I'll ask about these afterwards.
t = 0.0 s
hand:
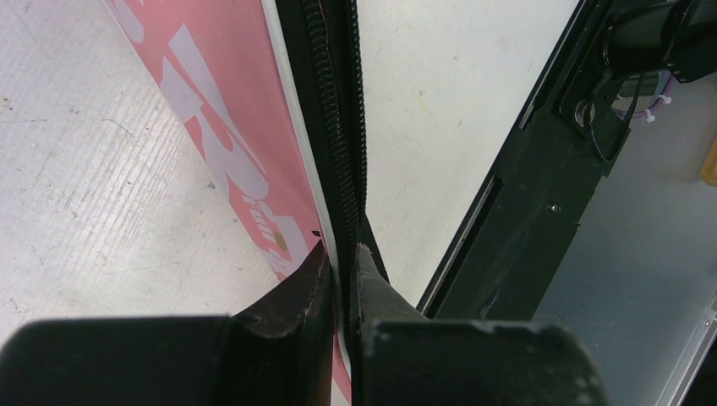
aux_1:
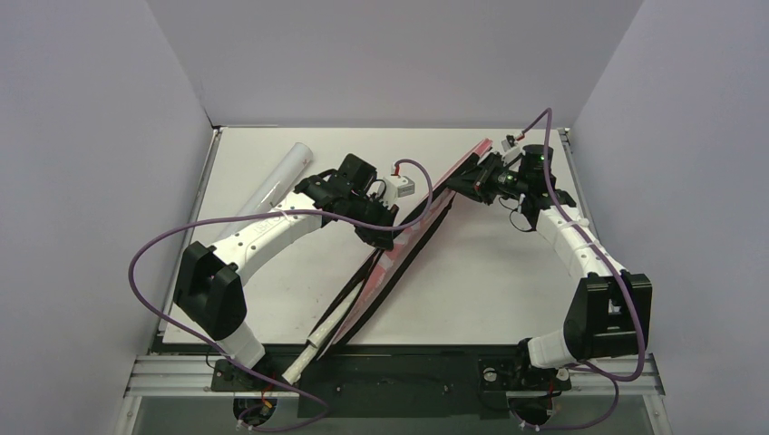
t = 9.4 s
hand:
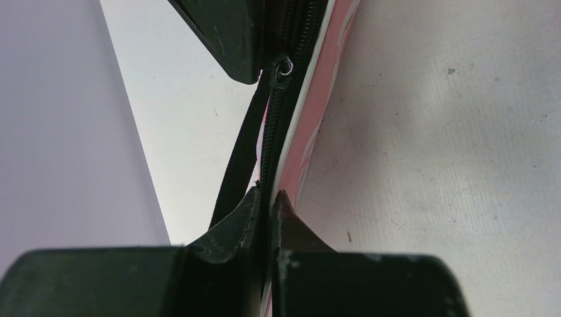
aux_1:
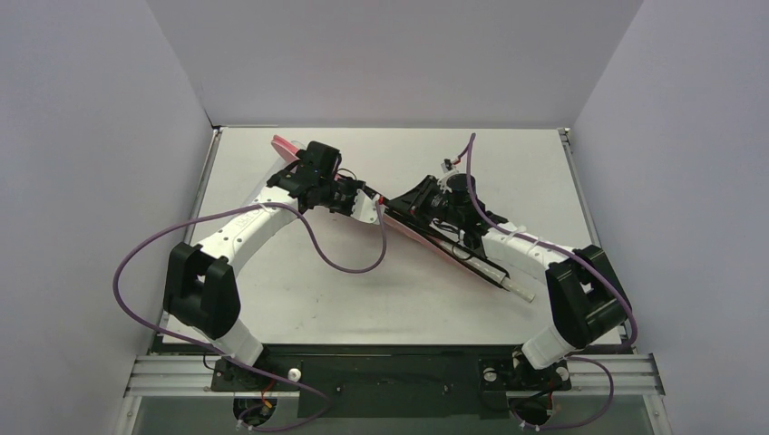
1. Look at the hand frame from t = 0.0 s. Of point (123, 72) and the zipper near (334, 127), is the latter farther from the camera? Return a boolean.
False
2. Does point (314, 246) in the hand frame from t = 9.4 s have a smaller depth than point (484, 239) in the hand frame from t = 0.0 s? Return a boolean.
True
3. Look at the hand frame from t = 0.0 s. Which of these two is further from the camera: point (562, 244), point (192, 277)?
point (562, 244)
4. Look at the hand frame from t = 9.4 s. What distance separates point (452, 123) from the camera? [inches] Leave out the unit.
9.2
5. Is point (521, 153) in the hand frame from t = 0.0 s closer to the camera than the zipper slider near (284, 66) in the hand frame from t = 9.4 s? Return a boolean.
False
